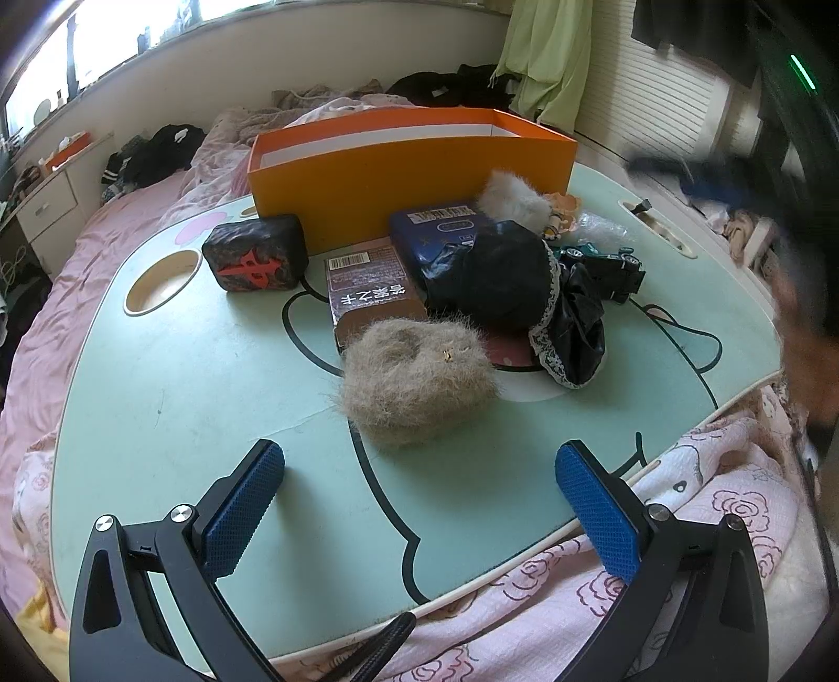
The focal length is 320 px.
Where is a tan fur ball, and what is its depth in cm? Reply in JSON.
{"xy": [415, 380], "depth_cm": 10.0}
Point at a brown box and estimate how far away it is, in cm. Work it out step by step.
Pixel: (368, 283)
Endpoints: (330, 305), (408, 275)
Apparent span = √((408 - 330)² + (305 - 275)²) = 84 px
Physical span ≈ 3.7 cm
Depth = focal length · physical span / apparent span = 320 · 3.7 / 84 = 14.1 cm
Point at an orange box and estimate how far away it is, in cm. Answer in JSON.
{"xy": [347, 171], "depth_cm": 15.7}
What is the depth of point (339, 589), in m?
0.082
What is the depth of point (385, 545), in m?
0.093
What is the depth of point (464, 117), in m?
0.264
